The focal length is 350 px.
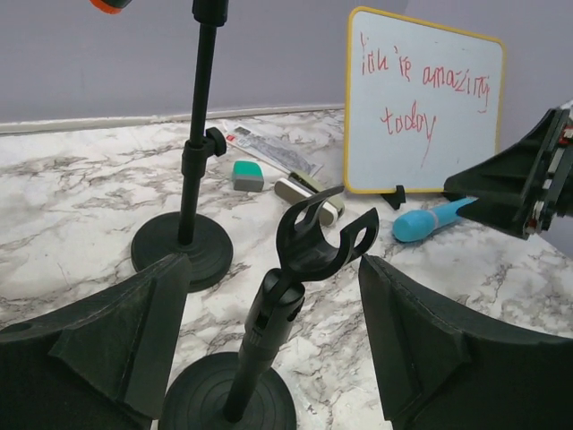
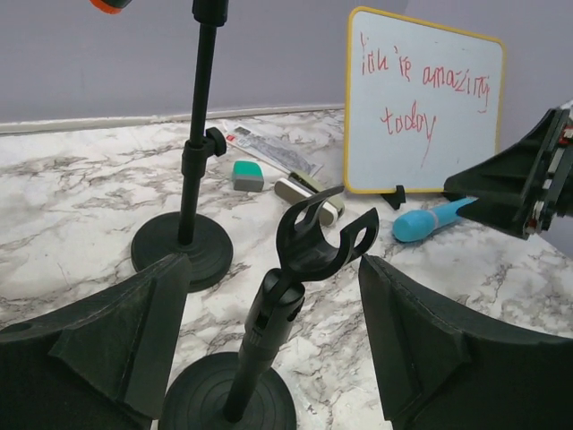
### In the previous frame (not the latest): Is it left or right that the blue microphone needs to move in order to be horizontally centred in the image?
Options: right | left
left

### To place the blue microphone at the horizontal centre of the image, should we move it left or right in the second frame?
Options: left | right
left

